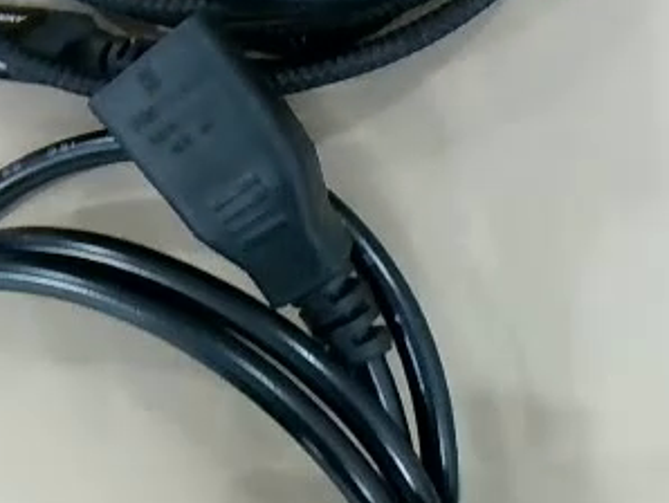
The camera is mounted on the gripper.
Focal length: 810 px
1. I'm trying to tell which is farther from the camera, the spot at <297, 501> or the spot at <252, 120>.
the spot at <297, 501>
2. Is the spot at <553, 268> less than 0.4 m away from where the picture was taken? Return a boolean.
true
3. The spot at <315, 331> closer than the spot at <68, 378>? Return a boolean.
true
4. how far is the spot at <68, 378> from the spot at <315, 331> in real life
0.062 m
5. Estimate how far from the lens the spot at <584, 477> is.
0.160 m
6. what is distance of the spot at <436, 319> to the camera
0.155 m
